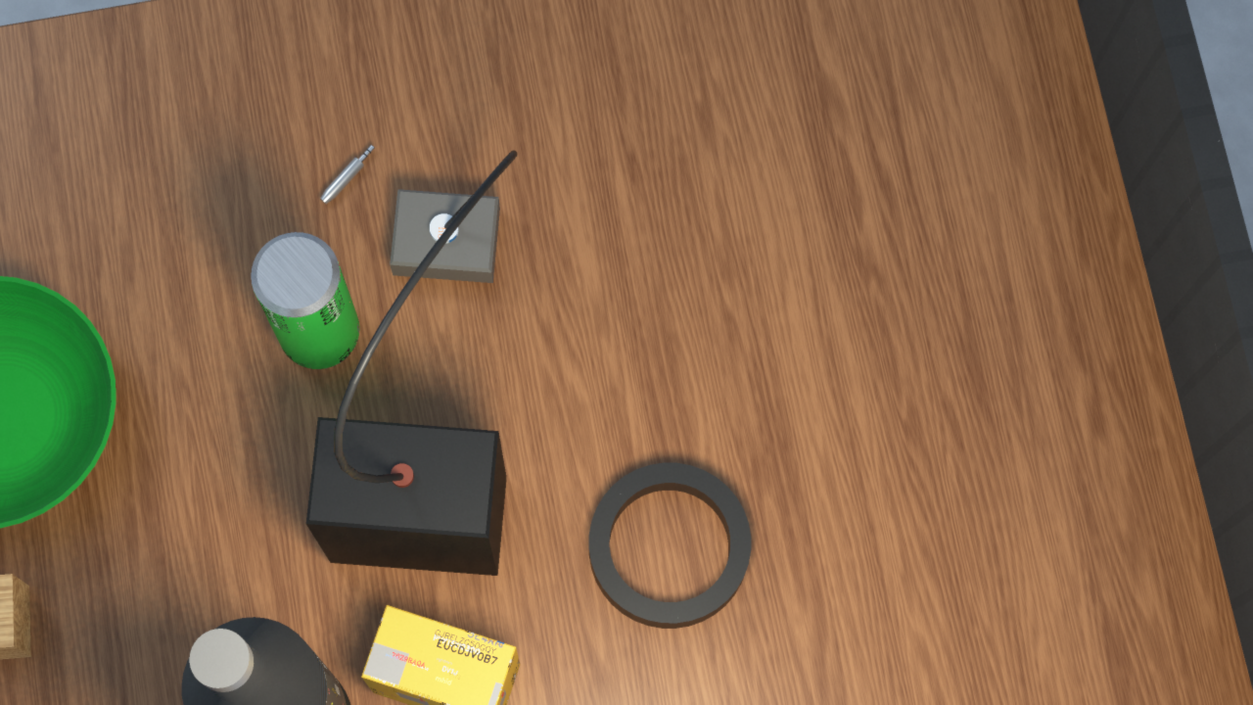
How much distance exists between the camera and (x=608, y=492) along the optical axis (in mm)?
1528

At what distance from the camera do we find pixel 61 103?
1.61 m

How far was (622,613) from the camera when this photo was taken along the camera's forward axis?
5.027ft

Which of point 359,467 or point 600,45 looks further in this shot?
point 600,45

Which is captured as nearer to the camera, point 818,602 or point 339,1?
point 818,602

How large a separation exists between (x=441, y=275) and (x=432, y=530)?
0.753 feet

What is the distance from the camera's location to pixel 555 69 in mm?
1625

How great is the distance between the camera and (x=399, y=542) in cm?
144.6

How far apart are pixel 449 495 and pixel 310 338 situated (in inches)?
6.05

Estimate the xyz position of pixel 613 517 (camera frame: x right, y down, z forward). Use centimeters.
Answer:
(-0.8, 10.4, 152.4)

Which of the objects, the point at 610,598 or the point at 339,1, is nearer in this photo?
the point at 610,598

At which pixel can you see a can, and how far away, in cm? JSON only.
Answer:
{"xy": [305, 300], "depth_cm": 144.3}

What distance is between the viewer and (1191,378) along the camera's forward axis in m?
1.53

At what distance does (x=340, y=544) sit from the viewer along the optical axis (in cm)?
146.8

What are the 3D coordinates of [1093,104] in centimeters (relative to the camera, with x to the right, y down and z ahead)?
(31.3, -16.6, 162.4)

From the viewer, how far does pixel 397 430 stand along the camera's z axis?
4.659 ft

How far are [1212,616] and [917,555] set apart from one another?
19.0cm

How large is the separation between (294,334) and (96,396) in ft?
0.49
